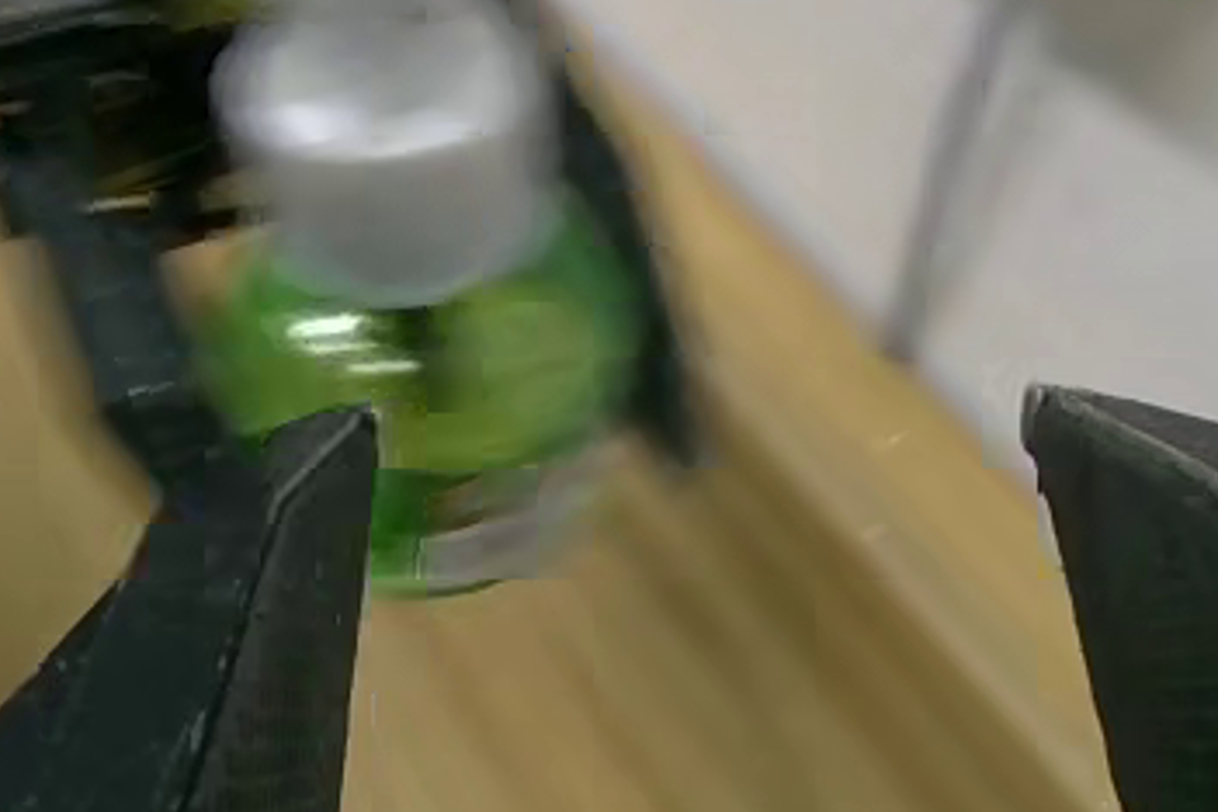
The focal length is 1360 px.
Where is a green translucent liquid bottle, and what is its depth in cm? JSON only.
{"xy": [428, 282], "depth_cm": 13.5}
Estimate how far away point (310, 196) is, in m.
0.128
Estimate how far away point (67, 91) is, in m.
0.167
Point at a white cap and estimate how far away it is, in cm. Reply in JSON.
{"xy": [390, 112], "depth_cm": 12.4}
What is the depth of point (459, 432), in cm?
14.3
